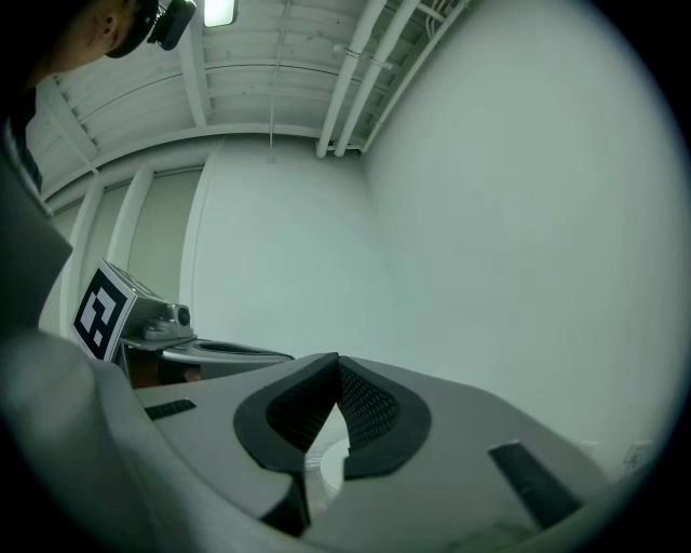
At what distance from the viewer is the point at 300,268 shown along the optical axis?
1008mm

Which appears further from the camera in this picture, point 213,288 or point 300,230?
point 300,230

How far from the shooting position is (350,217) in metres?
1.212

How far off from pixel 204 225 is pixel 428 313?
151.5 cm

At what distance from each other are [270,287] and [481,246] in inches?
43.00

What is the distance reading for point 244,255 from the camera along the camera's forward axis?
90.6cm

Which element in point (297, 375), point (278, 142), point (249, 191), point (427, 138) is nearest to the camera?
point (297, 375)

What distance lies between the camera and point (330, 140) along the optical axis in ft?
3.740

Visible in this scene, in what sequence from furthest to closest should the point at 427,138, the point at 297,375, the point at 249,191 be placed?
the point at 249,191 → the point at 427,138 → the point at 297,375

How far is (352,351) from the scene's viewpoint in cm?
101.3

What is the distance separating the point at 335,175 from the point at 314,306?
42.96 inches

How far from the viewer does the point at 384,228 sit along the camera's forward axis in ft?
3.964

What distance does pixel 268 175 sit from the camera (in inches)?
42.24

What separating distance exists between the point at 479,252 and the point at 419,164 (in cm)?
62.6

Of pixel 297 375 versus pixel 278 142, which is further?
pixel 278 142

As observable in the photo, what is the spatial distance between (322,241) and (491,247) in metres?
0.951

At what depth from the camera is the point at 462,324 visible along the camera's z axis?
0.652 metres

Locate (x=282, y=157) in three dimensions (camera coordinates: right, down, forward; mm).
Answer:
(-539, -1013, 1145)

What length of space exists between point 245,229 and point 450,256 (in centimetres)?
120.4

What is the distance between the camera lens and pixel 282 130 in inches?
39.52

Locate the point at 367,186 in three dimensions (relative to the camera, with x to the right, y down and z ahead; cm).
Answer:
(19.5, -81.2, 134.6)

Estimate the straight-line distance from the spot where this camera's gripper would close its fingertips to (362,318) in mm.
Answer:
1009

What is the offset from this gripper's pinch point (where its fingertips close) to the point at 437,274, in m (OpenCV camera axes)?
(0.492, -0.062, 0.687)

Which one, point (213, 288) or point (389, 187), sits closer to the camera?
point (213, 288)

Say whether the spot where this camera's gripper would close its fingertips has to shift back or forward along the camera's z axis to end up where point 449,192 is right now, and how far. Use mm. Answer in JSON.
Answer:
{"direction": "forward", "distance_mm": 555}

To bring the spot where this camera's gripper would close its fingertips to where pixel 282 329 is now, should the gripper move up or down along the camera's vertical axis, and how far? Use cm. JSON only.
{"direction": "down", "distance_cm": 26.1}

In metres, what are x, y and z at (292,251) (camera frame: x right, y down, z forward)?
(-0.348, -0.164, 1.012)
